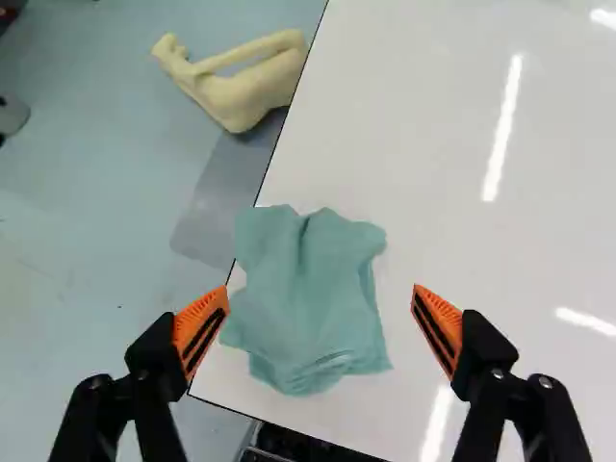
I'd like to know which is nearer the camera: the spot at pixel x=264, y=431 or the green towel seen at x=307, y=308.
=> the green towel seen at x=307, y=308
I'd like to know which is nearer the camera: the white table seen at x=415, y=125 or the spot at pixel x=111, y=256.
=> the white table seen at x=415, y=125
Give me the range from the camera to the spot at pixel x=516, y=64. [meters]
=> about 0.358 meters
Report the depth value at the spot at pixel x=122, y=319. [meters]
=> about 1.022 meters
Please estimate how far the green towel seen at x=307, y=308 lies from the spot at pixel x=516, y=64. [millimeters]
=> about 500 millimeters
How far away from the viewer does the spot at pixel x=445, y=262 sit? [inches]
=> about 11.8 inches
